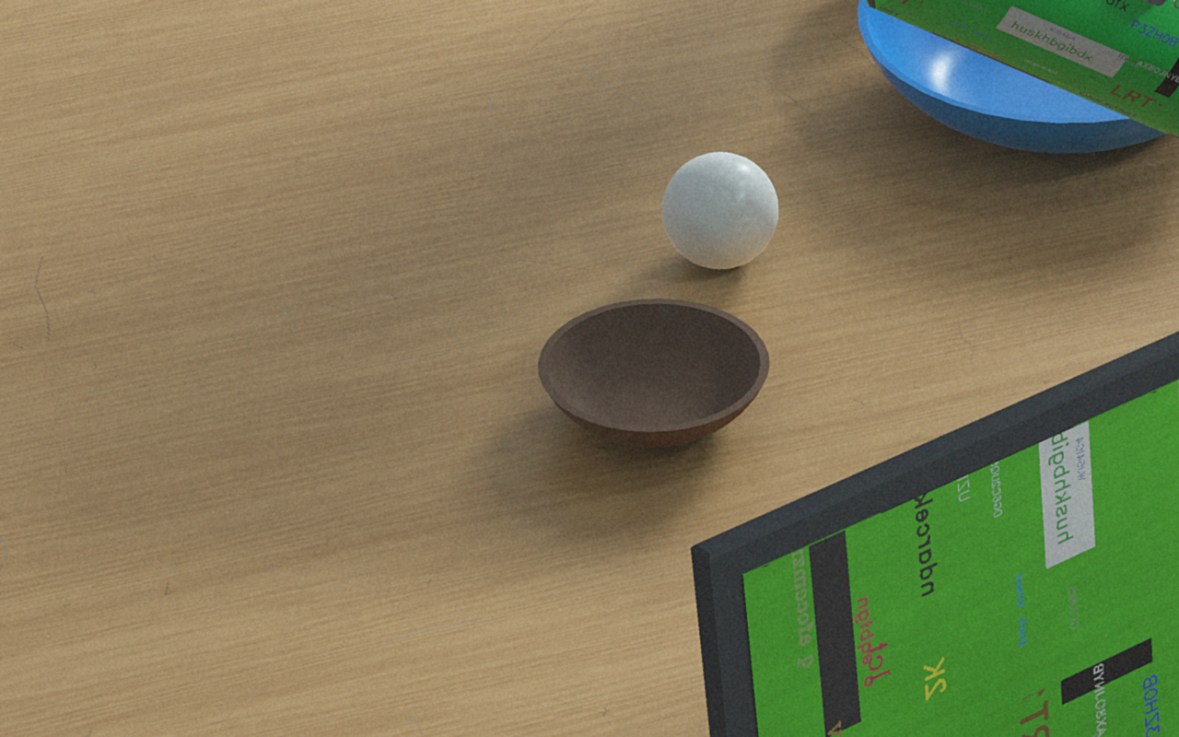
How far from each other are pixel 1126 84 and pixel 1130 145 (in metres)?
0.35

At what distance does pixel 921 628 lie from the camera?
3.942 feet

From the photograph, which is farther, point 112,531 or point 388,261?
point 388,261

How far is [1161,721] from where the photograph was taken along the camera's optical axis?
4.153ft

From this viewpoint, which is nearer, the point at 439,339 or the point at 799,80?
the point at 439,339

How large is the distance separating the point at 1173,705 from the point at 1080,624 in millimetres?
48

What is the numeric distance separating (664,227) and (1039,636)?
41.9 centimetres

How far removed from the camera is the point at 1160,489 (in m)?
1.23

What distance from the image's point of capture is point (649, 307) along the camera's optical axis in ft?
5.17

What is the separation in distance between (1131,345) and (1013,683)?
37.3cm

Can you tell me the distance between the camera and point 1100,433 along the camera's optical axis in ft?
3.98

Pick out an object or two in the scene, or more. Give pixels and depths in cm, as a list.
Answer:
- ball [719, 210]: 160.1 cm

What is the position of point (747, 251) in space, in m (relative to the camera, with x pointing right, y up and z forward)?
(0.054, 0.039, 1.610)

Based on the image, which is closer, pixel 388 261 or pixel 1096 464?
pixel 1096 464

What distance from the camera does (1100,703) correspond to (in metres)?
1.25

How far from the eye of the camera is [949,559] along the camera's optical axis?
1198 millimetres

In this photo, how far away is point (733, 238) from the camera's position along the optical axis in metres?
1.60

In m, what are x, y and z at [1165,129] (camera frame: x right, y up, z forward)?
(0.162, 0.067, 1.337)
